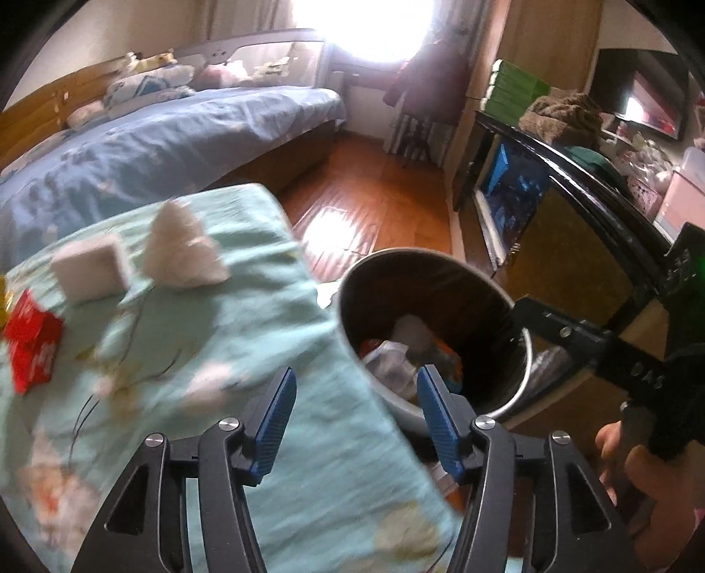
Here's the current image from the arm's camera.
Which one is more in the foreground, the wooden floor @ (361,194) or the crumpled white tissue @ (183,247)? The crumpled white tissue
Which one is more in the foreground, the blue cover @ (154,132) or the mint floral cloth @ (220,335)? The mint floral cloth
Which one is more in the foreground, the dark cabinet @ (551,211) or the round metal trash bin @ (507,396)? The round metal trash bin
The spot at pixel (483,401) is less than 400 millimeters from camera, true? Yes
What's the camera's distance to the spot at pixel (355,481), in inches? 4.9 inches
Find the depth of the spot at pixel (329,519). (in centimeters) 10.7 centimeters
